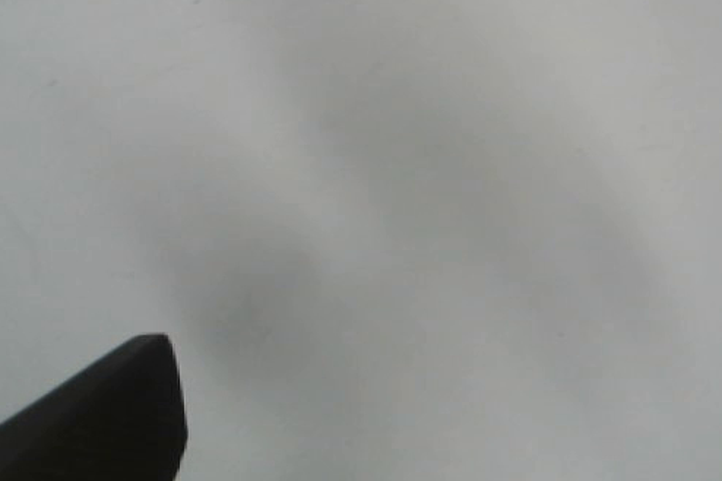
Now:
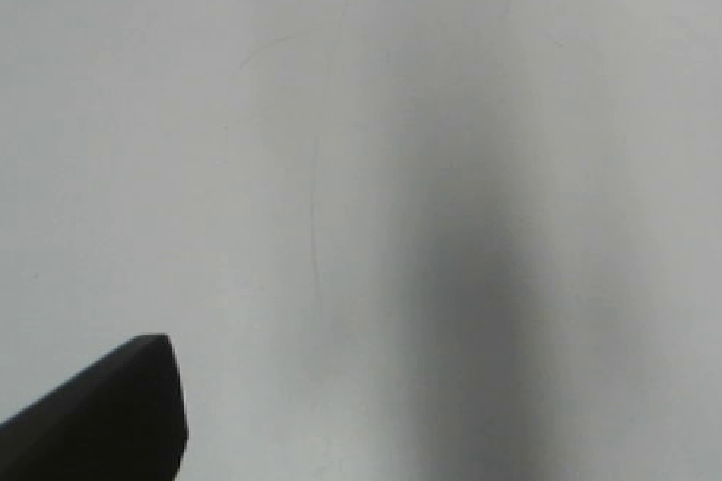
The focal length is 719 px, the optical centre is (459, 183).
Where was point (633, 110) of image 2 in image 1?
[279, 329]
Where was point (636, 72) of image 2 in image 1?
[265, 278]
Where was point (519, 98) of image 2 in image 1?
hidden
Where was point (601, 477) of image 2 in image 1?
out of view
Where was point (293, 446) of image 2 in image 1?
out of view
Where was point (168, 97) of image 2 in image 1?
out of view
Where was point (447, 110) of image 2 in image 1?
hidden
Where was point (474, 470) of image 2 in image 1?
out of view
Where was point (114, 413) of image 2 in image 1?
on the gripper
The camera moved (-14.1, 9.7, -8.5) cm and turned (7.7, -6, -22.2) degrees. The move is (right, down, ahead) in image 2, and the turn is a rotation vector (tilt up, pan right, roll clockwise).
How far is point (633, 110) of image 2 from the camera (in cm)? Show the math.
Match in image 1: (279, 329)
Lens distortion: small
Corrected for the turn = (279, 329) rotated by (-7.7, 6, 22.2) degrees = (291, 359)
Parallax in x = 291 − 633 = -342 px
Pixels from centre = 291 − 459 = -168 px
Depth = (focal length × move right − pixels from centre × move ahead) ÷ parallax = (719 × (-14.1) − (-168) × (-8.5)) ÷ (-342) = (-10137.9 − 1428) ÷ (-342) = -11565.9 ÷ (-342) = 33.8 cm
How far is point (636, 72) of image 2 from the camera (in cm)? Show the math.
Match in image 1: (265, 278)
Lens distortion: small
Corrected for the turn = (265, 278) rotated by (-7.7, 6, 22.2) degrees = (300, 306)
Parallax in x = 300 − 636 = -336 px
Pixels from centre = 300 − 459 = -159 px
Depth = (focal length × move right − pixels from centre × move ahead) ÷ parallax = (719 × (-14.1) − (-159) × (-8.5)) ÷ (-336) = (-10137.9 − 1351.5) ÷ (-336) = -11489.4 ÷ (-336) = 34.2 cm
